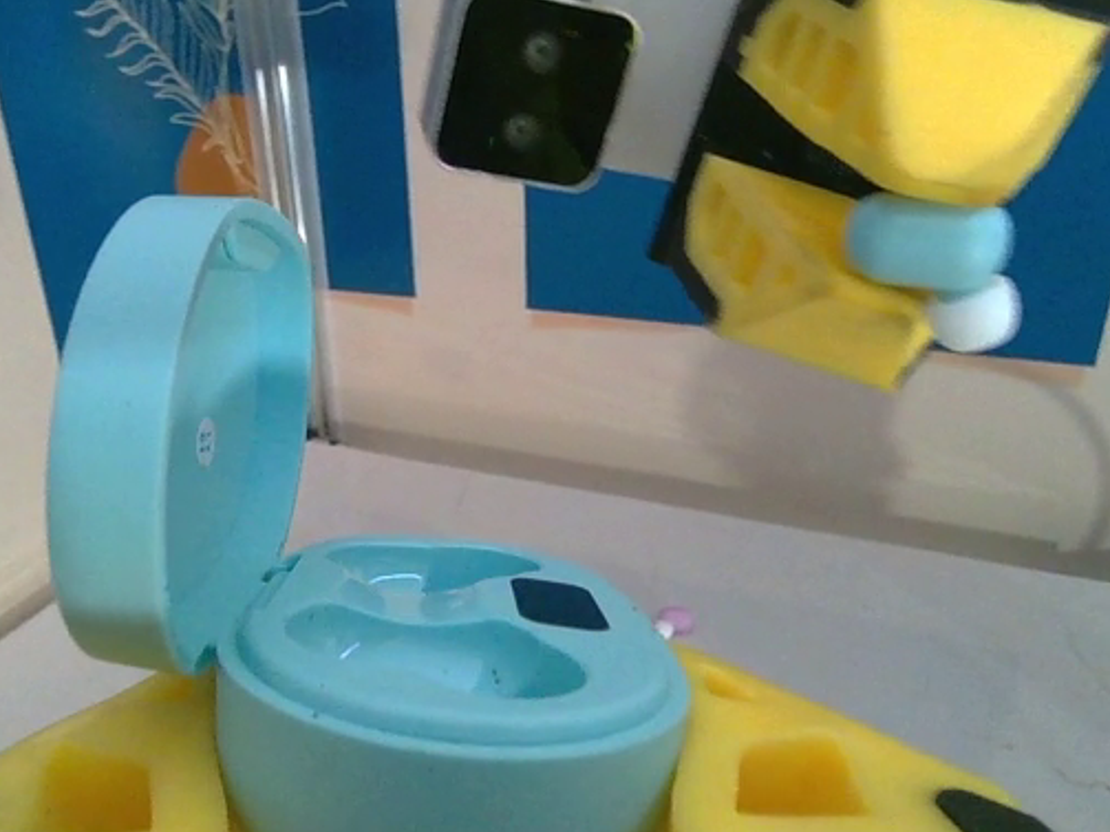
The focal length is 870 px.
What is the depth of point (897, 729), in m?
0.465
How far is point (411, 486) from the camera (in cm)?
74.8
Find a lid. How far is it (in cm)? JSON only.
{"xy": [162, 301], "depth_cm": 5.9}
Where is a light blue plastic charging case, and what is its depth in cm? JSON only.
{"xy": [451, 716], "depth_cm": 5.7}
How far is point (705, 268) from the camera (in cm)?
17.1
